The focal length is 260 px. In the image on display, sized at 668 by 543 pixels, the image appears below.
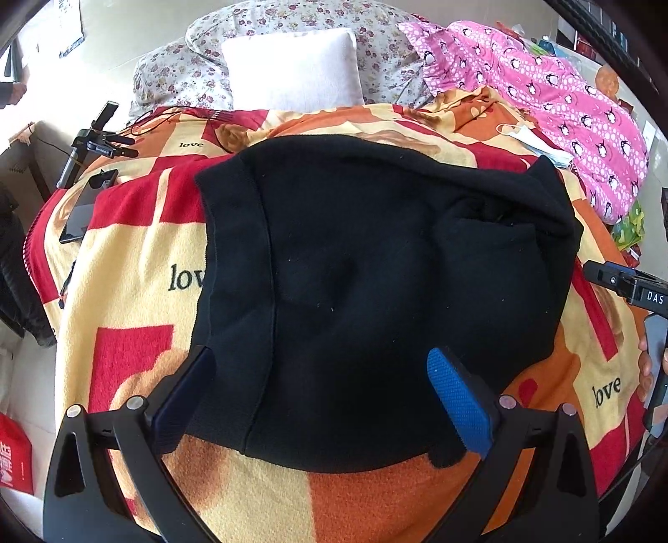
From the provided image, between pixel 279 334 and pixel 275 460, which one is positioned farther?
pixel 279 334

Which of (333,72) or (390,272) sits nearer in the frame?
(390,272)

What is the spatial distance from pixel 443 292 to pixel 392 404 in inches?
3.28

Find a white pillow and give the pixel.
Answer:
(292, 70)

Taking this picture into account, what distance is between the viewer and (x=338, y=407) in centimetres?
12.4

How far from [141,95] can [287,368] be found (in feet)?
3.252

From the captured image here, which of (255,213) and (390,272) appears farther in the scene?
(255,213)

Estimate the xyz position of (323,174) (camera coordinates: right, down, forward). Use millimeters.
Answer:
(2, -91, 226)

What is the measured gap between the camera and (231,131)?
1.784ft

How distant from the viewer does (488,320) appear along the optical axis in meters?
0.151

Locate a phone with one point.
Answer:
(87, 205)

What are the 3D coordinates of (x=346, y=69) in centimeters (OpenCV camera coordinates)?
(7.4, -58.8, 57.2)

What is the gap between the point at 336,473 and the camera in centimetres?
11.0

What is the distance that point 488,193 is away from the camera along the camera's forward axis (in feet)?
0.637

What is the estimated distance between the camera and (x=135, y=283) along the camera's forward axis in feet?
0.627

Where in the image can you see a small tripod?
[92, 141]

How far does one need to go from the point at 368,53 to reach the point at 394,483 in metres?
1.029

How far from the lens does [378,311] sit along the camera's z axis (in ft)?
0.505

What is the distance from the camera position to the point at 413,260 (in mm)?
175

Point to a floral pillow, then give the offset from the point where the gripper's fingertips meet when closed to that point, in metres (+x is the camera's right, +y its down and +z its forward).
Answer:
[180, 79], offset (-0.461, -0.668, 0.437)

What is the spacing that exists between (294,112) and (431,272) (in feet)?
1.876
